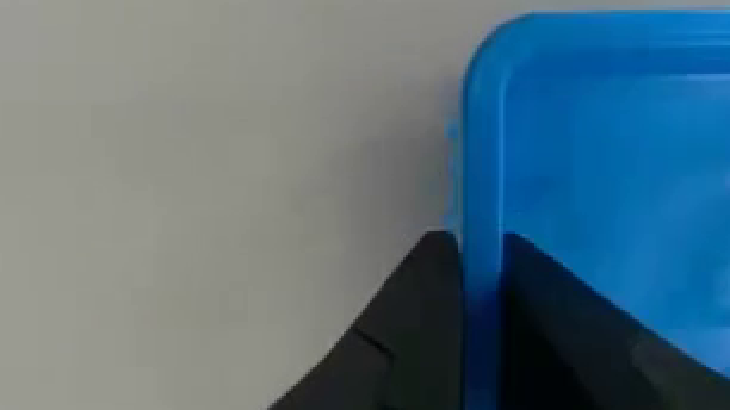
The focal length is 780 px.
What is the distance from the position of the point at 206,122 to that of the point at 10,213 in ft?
0.144

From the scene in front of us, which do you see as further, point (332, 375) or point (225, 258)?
point (225, 258)

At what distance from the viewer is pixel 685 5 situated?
0.518 feet

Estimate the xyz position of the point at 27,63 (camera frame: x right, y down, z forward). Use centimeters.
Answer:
(-6.5, -2.8, 15.3)

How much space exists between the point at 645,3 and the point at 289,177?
0.273ft

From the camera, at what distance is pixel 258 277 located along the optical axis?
17.1cm

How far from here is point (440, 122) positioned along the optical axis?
0.162 metres

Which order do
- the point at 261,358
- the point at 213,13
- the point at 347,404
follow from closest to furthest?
the point at 347,404
the point at 213,13
the point at 261,358

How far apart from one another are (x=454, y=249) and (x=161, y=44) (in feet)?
0.277

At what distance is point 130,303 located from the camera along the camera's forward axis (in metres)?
0.171

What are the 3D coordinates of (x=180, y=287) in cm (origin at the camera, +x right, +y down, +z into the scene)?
(-3.9, 1.7, 17.0)

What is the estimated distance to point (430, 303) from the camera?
3.23 inches

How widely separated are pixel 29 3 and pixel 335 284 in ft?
0.274

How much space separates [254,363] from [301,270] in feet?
0.078

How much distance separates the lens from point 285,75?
0.158 meters

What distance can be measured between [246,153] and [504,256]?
3.17 inches

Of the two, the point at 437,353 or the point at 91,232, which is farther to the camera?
the point at 91,232

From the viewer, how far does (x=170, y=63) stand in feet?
0.510

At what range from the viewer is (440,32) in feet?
0.516

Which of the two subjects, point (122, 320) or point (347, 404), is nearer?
point (347, 404)

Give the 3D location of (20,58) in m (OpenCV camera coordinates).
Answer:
(-0.067, -0.029, 0.153)

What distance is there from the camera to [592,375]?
0.068m

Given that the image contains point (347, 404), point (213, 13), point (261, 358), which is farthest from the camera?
point (261, 358)
